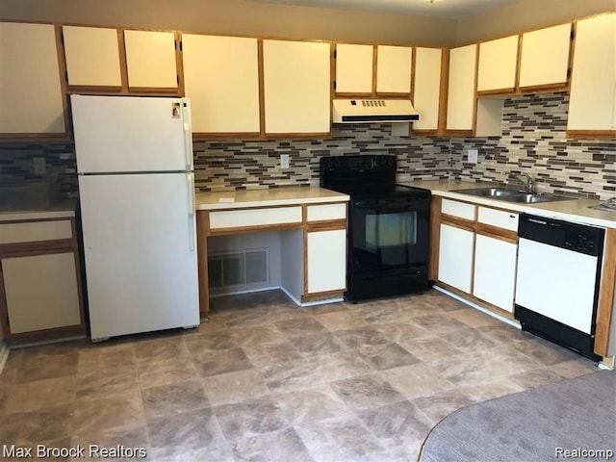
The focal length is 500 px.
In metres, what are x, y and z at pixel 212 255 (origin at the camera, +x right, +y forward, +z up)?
(-0.79, 4.10, -0.20)

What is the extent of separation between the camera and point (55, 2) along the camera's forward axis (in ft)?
11.3

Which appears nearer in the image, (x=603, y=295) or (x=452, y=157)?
(x=603, y=295)

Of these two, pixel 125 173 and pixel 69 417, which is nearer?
pixel 69 417

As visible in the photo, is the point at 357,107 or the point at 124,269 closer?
the point at 124,269

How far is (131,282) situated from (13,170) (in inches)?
47.4

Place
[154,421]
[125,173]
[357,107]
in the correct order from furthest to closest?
[357,107]
[125,173]
[154,421]

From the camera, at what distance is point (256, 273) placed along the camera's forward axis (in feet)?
14.1

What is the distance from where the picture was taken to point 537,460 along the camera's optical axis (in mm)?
1329

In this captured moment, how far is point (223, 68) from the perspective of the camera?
3594mm

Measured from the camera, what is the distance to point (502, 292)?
350 cm

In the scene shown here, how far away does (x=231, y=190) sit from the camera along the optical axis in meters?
4.09

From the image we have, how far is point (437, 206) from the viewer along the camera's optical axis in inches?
162

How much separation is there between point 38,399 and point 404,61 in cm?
352

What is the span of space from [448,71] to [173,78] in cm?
231

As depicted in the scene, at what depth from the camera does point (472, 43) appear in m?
4.36

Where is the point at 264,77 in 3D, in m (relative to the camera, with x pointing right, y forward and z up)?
(-0.33, 3.72, 1.15)

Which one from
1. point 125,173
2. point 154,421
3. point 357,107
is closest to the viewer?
point 154,421

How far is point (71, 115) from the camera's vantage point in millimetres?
3057

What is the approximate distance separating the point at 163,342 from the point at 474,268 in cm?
232

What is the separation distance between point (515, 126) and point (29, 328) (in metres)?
3.91

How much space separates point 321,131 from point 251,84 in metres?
0.67

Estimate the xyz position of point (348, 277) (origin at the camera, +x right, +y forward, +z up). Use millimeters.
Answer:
(326, 3953, -372)
